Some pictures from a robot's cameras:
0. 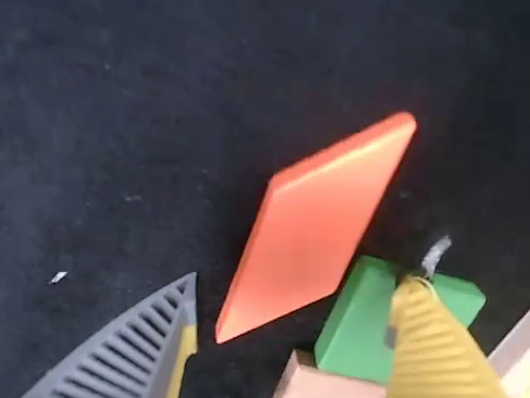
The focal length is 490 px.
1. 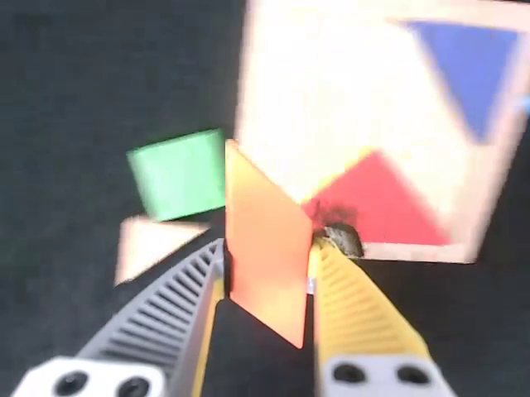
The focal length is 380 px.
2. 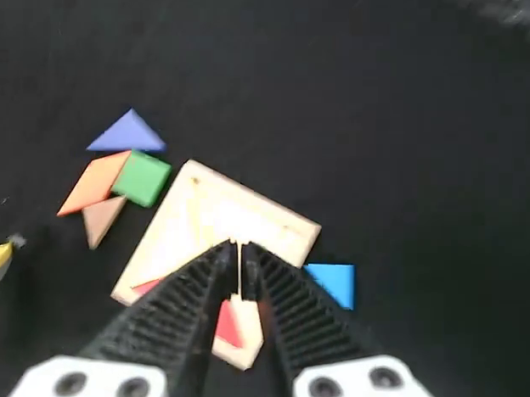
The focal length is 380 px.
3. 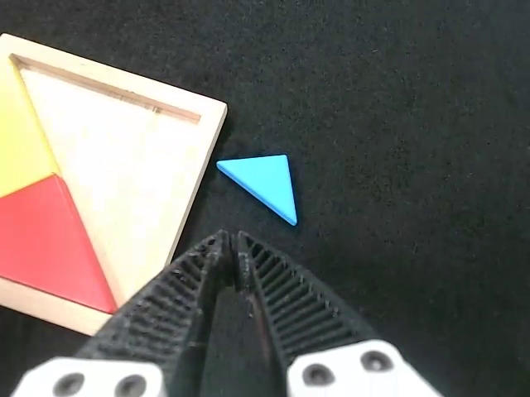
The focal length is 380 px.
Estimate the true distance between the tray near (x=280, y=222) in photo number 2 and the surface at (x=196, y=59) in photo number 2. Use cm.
16.4 cm.

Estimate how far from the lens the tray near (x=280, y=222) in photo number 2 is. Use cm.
31.3 cm.

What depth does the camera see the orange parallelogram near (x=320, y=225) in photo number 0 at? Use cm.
12.0 cm.

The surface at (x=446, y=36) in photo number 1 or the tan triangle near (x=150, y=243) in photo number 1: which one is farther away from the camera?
The tan triangle near (x=150, y=243) in photo number 1.

